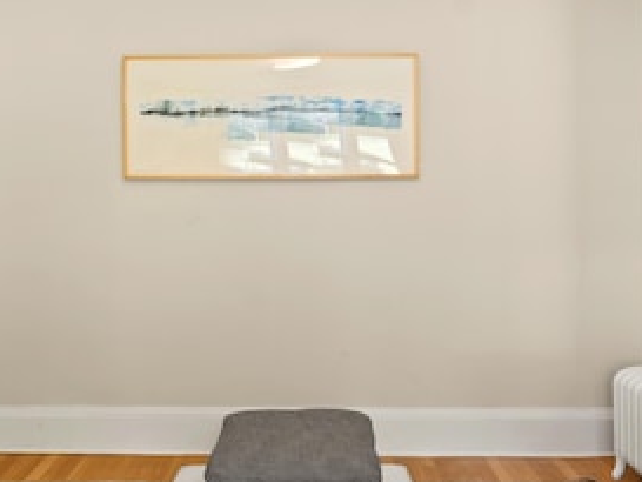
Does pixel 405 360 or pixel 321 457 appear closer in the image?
pixel 321 457

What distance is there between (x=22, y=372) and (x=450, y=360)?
2.09 m

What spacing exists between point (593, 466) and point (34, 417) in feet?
8.73

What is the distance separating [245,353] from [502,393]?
126 cm

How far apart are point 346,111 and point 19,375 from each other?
2.05 m

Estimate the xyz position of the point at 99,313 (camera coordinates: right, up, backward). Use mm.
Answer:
(-1085, -353, -3533)

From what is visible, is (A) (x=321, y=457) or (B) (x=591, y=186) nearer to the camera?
(A) (x=321, y=457)

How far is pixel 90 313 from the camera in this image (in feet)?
11.6

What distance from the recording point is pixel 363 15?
348cm

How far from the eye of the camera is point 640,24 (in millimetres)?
3507

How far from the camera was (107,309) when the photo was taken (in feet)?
11.6

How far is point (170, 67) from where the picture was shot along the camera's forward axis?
3.45 m

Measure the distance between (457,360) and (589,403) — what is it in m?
0.66

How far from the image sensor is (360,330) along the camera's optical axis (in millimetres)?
3568

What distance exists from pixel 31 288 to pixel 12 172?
57 cm

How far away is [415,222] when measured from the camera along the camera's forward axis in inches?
139

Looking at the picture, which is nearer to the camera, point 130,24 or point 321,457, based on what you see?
point 321,457

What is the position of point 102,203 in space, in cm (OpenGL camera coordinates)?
(-107, 19, -350)

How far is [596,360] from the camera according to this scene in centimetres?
358

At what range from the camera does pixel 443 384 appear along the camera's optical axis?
11.8 ft

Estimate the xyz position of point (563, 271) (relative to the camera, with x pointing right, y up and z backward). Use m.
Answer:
(1.17, -0.14, -3.56)
